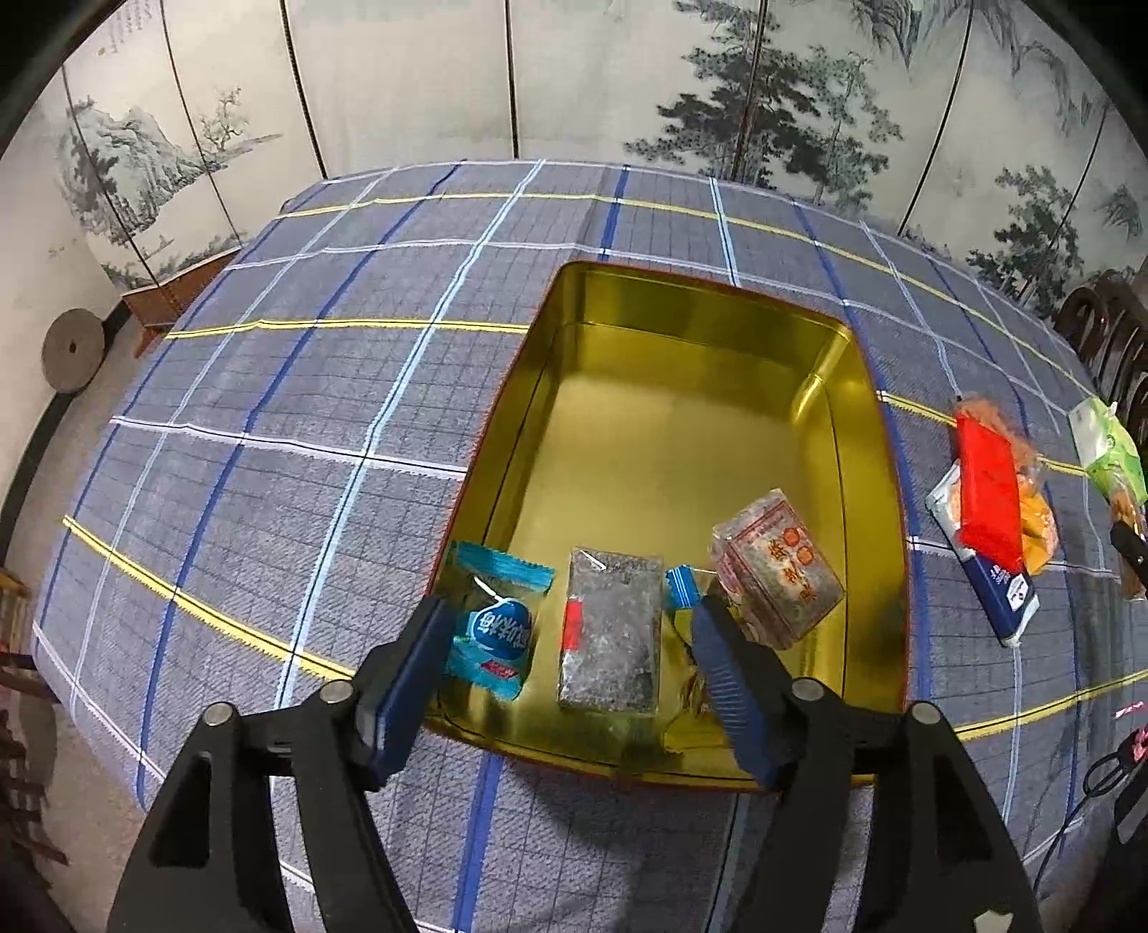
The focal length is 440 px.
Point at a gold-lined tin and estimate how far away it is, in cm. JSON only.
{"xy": [718, 315], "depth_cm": 23.2}
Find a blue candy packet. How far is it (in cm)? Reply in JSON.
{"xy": [494, 631], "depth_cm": 14.8}
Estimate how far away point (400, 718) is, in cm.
7.3
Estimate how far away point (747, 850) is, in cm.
12.7
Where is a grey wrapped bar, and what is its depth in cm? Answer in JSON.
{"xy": [610, 631], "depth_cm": 15.0}
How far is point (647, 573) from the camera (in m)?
0.16
